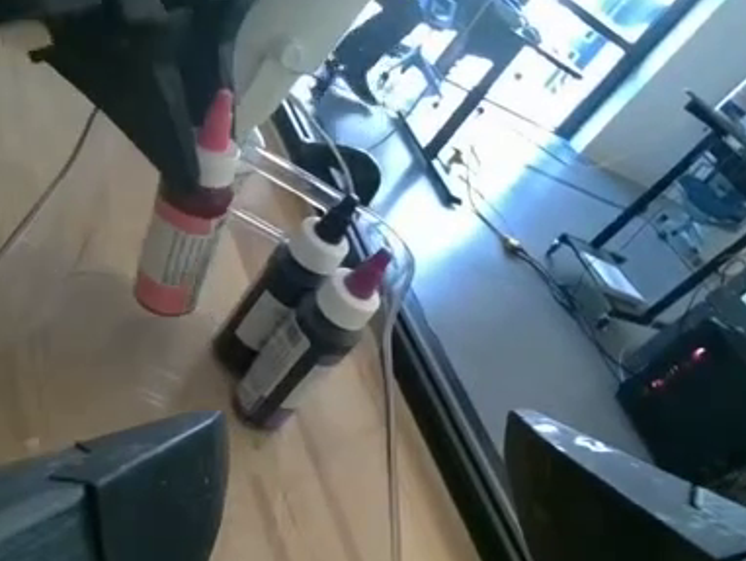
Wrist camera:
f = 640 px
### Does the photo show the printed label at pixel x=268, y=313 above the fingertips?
yes

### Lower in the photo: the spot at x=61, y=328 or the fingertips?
the fingertips

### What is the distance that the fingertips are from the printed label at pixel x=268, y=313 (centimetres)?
22.3 cm

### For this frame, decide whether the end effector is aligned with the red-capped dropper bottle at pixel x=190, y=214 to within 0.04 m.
no

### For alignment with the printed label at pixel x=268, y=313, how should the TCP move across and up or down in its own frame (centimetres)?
left by 3.6 cm, then down by 5.3 cm

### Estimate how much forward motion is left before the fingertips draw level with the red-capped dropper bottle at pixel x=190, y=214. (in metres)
0.193 m

